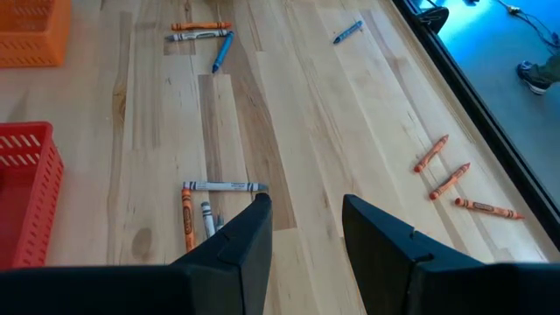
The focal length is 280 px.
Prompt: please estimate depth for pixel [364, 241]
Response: 8.3 cm

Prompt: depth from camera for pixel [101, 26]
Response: 40.3 cm

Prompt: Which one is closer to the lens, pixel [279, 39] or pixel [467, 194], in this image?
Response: pixel [467, 194]

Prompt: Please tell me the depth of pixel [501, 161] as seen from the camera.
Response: 40.5 cm

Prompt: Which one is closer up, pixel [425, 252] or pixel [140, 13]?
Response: pixel [425, 252]

